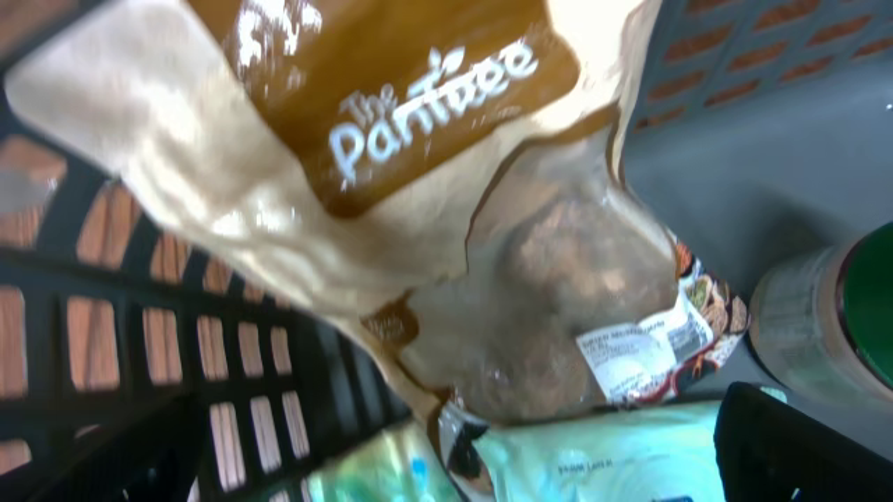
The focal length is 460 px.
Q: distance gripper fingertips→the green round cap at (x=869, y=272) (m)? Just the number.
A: 0.150
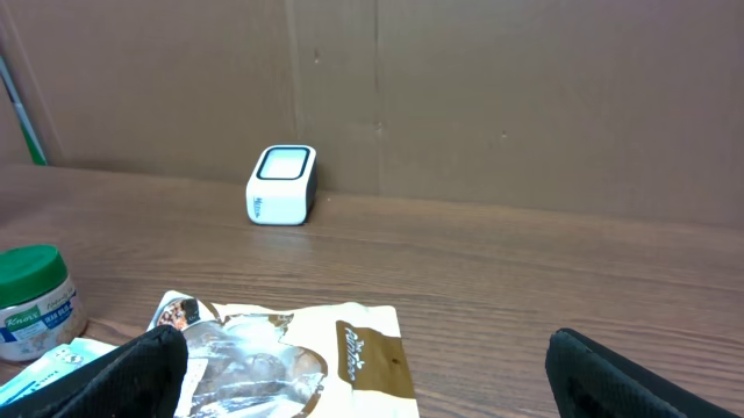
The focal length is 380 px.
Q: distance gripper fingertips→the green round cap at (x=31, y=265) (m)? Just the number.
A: 0.367
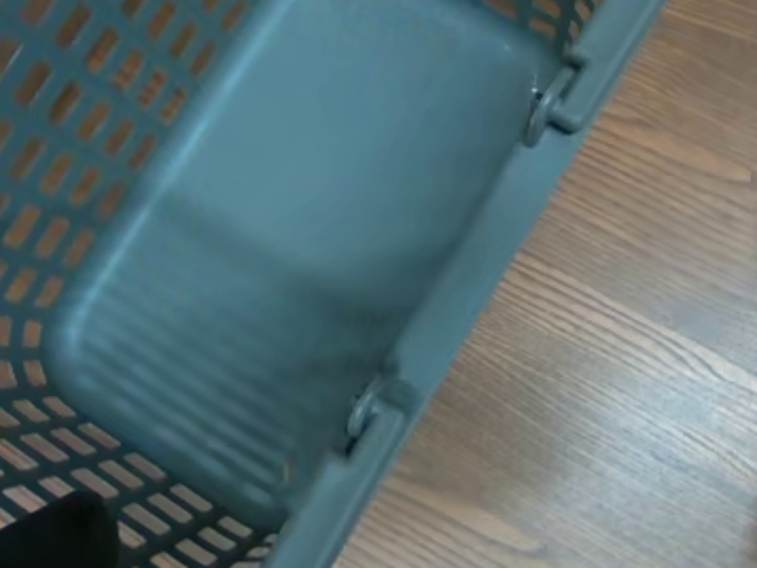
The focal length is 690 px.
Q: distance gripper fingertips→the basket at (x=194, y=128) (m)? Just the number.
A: 0.440
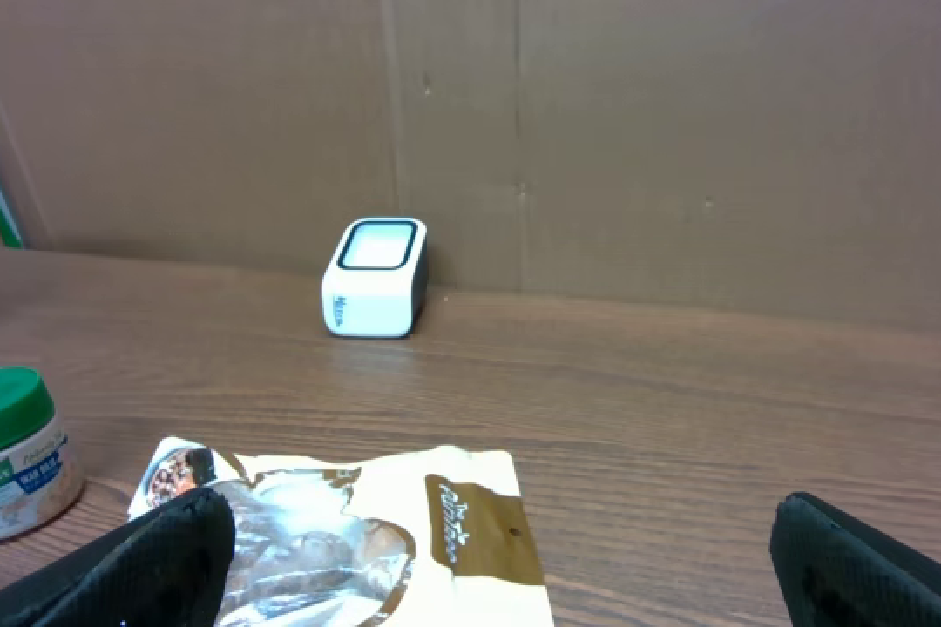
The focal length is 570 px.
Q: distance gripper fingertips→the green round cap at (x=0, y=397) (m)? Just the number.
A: 0.367
